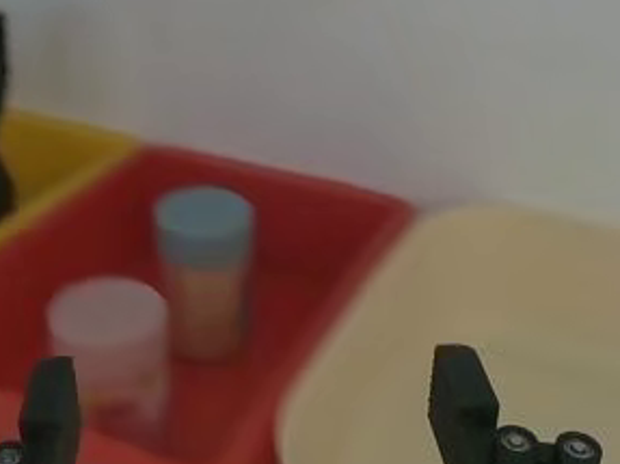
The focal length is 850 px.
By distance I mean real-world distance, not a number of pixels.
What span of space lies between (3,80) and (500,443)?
0.412m

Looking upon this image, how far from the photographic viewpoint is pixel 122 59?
21.45 inches

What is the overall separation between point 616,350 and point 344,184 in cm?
17.3

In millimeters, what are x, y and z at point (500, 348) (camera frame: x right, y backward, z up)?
(99, -467, -61)

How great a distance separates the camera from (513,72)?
1.523 ft

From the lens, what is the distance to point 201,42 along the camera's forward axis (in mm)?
522

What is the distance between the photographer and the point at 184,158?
0.529 m

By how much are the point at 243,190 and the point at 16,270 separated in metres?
0.150

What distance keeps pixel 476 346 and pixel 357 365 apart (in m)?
0.092

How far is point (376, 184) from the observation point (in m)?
0.522

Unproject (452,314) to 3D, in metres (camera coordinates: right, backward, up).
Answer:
(0.078, -0.487, -0.045)

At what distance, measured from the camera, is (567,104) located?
0.462 meters

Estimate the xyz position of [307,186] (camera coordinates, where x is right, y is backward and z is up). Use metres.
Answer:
(-0.002, -0.507, 0.027)

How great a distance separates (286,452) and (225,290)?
0.412 feet

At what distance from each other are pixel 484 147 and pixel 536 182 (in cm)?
3.4

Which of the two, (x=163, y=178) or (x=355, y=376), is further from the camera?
(x=163, y=178)

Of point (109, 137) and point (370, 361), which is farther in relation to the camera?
point (109, 137)

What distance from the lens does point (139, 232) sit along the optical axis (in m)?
0.528

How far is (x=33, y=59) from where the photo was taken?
1.854 feet

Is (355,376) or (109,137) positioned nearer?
(355,376)

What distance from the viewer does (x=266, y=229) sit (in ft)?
1.724
